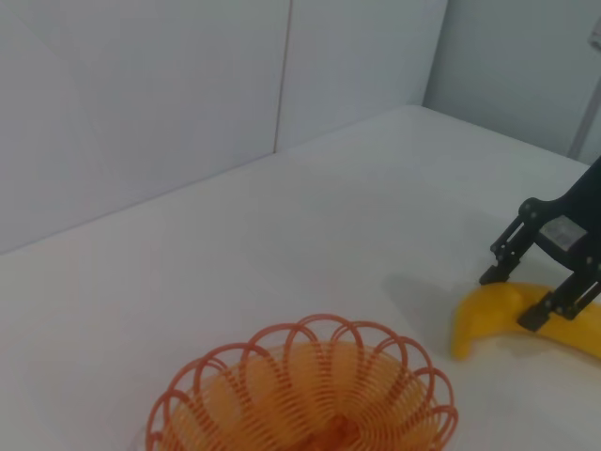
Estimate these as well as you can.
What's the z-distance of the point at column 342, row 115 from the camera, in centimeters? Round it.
78 cm.
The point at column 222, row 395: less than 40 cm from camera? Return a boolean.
True
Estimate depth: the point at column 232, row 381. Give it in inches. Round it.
13 in.
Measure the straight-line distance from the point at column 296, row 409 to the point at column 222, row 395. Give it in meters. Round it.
0.05 m.
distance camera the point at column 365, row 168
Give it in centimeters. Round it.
70 cm.
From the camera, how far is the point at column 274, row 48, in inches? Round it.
24 in.
